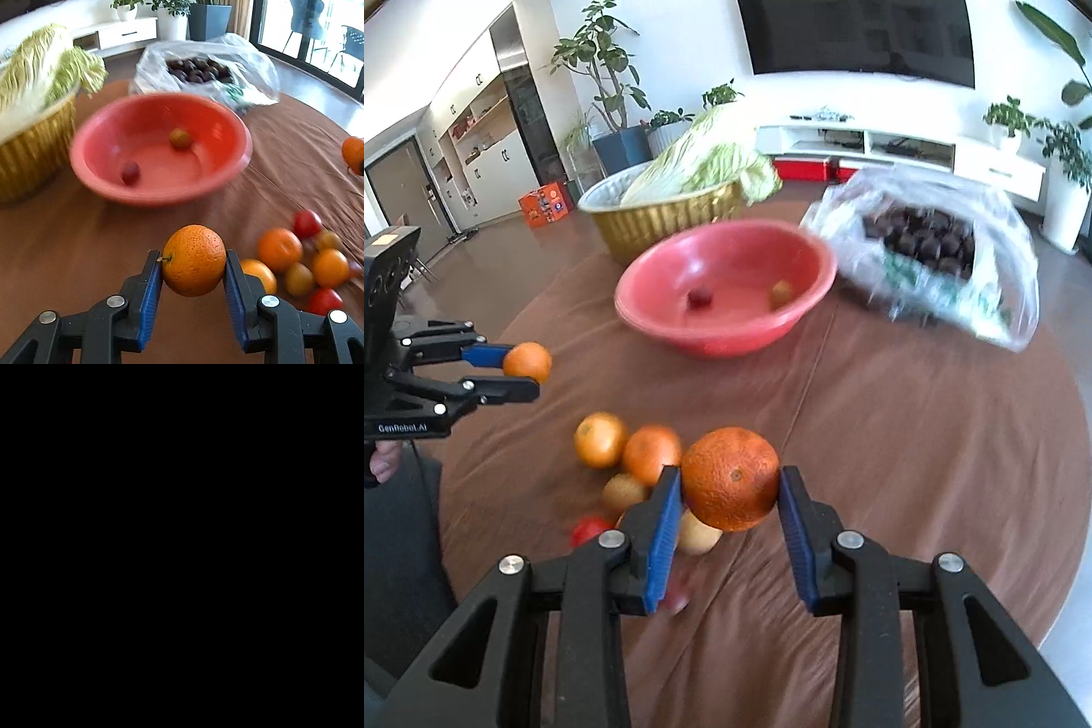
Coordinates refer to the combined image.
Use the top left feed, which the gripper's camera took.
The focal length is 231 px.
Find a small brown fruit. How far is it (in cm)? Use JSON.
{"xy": [180, 138], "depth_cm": 29.5}
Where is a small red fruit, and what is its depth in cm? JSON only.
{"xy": [130, 172], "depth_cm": 25.9}
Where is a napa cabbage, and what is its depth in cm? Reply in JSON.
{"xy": [27, 79], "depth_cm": 19.7}
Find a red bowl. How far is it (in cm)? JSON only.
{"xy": [229, 168], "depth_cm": 20.4}
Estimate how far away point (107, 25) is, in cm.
141.9
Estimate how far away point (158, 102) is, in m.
0.30
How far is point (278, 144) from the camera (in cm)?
32.8
